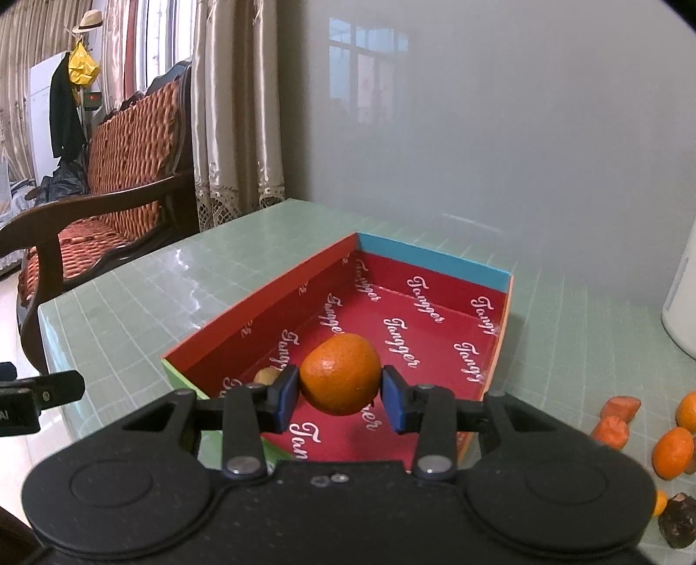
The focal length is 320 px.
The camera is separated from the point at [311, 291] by 0.287 metres.
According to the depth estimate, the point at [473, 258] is 0.419 metres from the camera.
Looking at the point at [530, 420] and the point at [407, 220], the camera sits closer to the point at [530, 420].
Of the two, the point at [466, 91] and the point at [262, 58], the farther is the point at [262, 58].
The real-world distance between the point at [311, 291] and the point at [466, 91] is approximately 0.393 metres.
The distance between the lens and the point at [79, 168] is 1.434 metres.
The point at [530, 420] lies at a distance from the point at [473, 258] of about 0.380 metres.
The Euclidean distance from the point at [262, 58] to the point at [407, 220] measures 0.447 metres.
